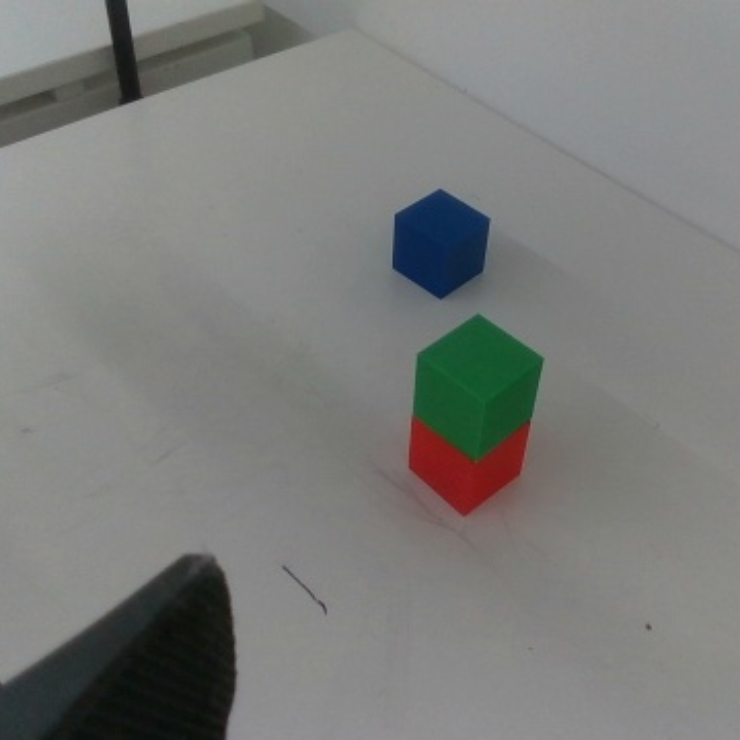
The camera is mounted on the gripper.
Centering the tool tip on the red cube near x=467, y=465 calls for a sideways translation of 0.009 m to the left.
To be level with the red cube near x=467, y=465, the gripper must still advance 0.380 m.
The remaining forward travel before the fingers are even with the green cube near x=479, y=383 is 0.363 m.
